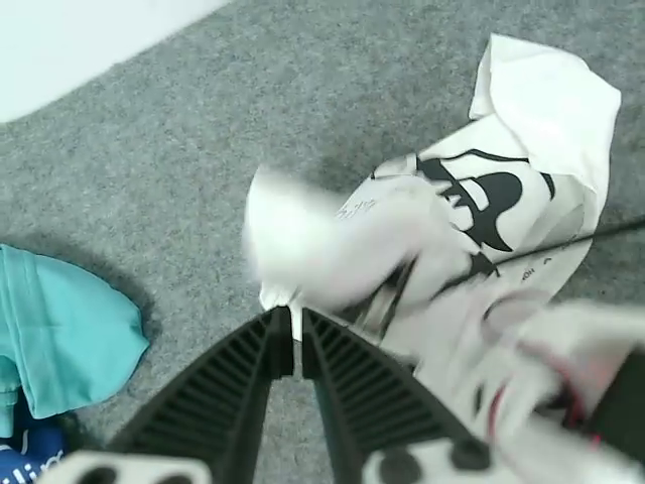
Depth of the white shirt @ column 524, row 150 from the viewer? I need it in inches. 12.1 inches.
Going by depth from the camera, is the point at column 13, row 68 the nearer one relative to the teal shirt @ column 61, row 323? No.
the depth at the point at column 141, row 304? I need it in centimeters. 32.2 centimeters.
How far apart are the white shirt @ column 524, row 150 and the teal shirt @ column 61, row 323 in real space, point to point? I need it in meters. 0.324 meters.
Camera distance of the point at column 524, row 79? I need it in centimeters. 31.2 centimeters.
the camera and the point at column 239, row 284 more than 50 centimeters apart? No.
